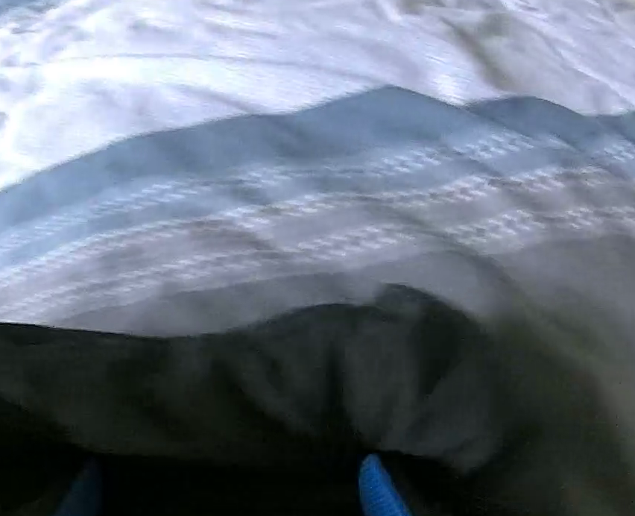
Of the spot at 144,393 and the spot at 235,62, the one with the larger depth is the spot at 235,62.
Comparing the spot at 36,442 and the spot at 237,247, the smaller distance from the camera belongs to the spot at 36,442.
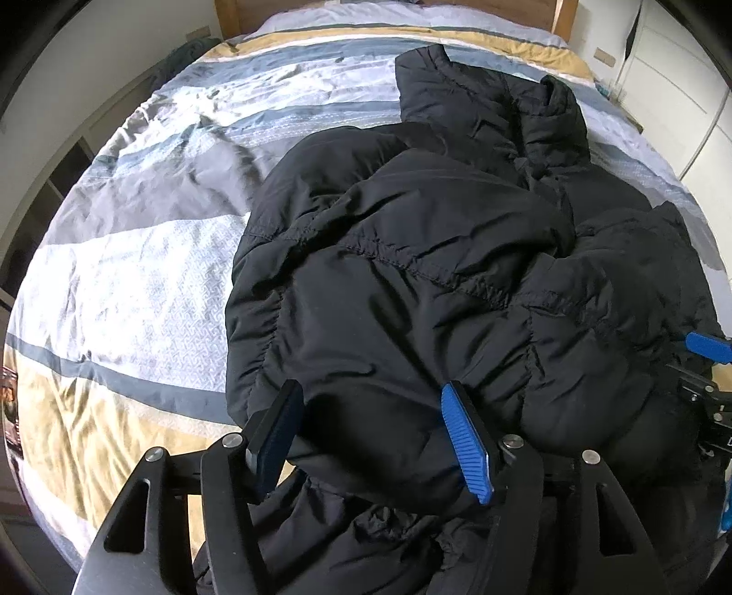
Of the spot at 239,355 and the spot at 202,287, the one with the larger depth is the spot at 202,287.
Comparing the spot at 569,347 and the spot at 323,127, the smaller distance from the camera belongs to the spot at 569,347.
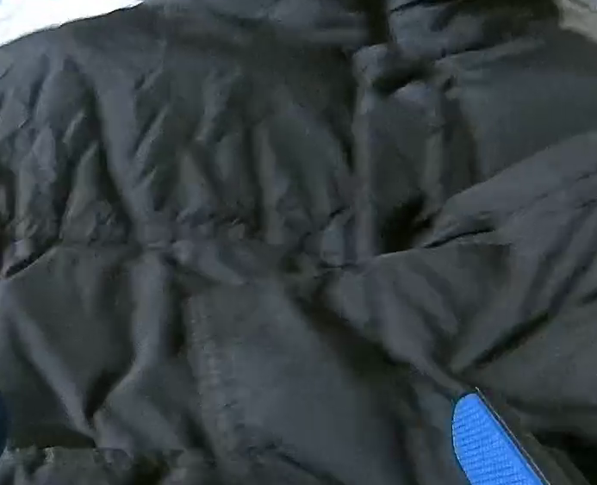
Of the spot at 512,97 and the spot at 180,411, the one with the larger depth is the spot at 512,97.
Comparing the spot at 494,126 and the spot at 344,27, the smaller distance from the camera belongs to the spot at 494,126.
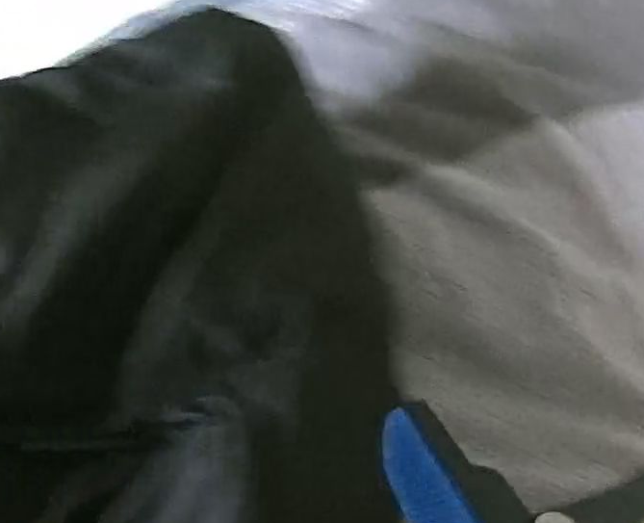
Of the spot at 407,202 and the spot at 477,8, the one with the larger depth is the spot at 477,8.
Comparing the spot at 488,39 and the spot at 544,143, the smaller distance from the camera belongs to the spot at 544,143.
